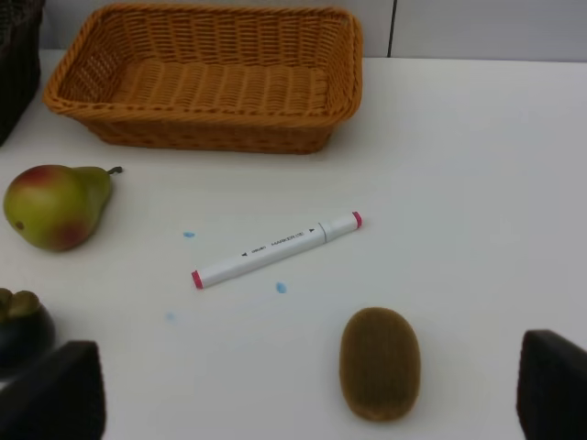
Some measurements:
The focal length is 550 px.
Prompt: Compute the lateral displacement of the kiwi located at 380,363 from the center of the fingertips.
Options: right by 5 cm | left by 5 cm
Response: right by 5 cm

